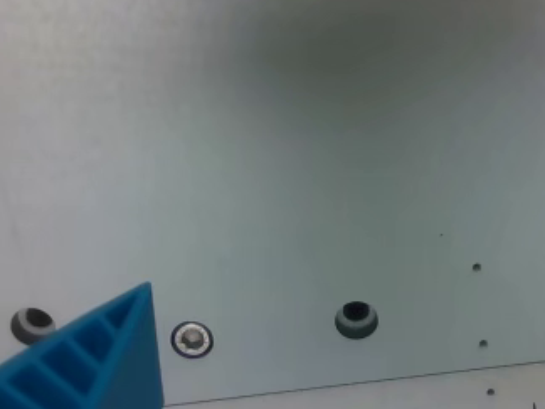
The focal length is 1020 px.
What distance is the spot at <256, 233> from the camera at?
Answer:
42.0 centimeters
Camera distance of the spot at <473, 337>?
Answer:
43.4 centimeters
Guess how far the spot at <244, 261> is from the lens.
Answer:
42.6 centimeters
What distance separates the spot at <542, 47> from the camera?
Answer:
38.5 centimeters
